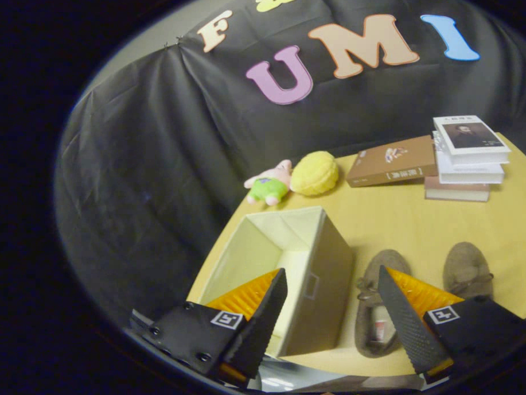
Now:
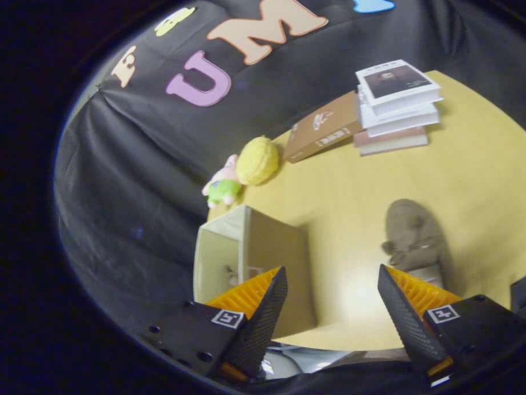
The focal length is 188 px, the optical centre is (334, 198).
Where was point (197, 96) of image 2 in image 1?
[274, 90]
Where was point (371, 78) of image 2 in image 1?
[450, 128]
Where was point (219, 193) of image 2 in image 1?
[264, 191]
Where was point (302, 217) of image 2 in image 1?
[353, 239]
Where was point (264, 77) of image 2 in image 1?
[345, 95]
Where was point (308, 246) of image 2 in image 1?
[353, 270]
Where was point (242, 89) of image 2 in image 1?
[319, 100]
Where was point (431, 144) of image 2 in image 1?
[489, 202]
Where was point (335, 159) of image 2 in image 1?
[399, 194]
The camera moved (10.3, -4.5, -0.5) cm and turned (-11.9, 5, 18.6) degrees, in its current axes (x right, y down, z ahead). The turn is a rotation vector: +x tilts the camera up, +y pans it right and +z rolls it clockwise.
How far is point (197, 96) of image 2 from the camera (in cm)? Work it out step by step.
In image 1: (274, 90)
Lens distortion: too large to triangulate
Depth by eye ≈ 57.4 cm
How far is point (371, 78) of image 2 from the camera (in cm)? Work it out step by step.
In image 1: (450, 128)
Lens distortion: too large to triangulate
Depth by eye ≈ 42.7 cm
